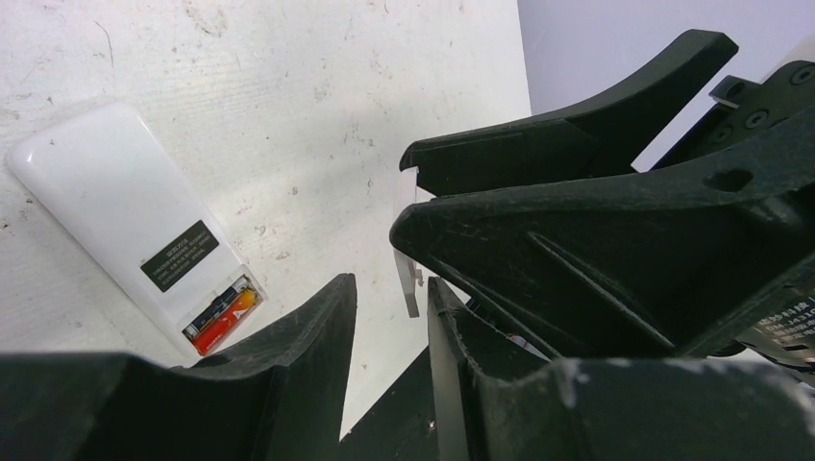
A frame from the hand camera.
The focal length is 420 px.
Does the dark label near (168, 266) exceed the width that fits between gripper fingers opened to 4 cm? Yes or no? no
Moving the dark label toward the reddish battery: up or down, as seen in the picture? down
Should the reddish battery be moved right or left so that it lands in the horizontal middle of the photo? right
camera fixed. does the dark label move left or right to get centred horizontally? right
